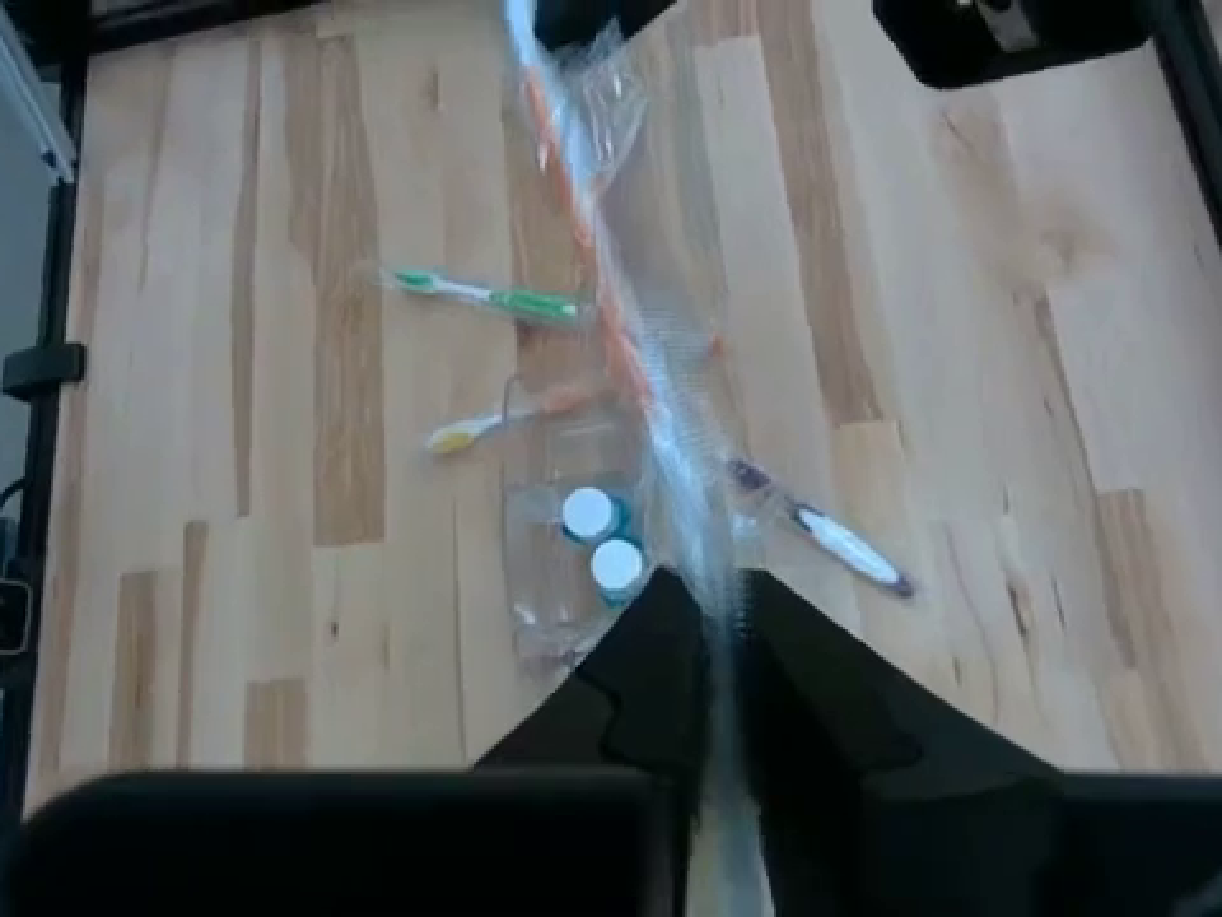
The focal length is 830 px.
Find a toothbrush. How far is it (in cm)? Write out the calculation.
Location: (836, 538)
Edge pixels: (728, 463), (911, 592)
Size in pixels = √((911 − 728)² + (592 − 463)²) = 224 px
Physical size ≈ 12.0 cm
Depth = focal length × physical size / size in pixels = 830 × 12.0 / 224 = 44.5 cm
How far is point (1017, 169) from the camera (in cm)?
48.6
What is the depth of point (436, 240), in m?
0.538
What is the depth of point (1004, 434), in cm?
44.9
